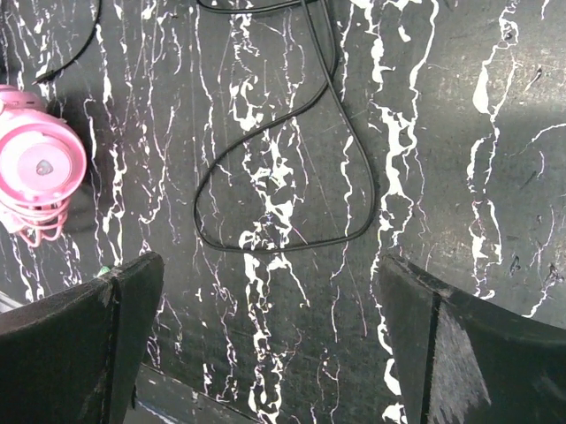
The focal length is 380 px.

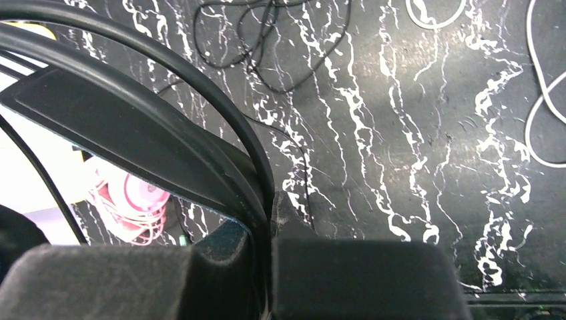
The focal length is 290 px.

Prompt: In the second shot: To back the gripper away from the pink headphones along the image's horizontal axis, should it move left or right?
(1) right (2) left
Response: (1)

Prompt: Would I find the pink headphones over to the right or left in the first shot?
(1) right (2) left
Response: (2)

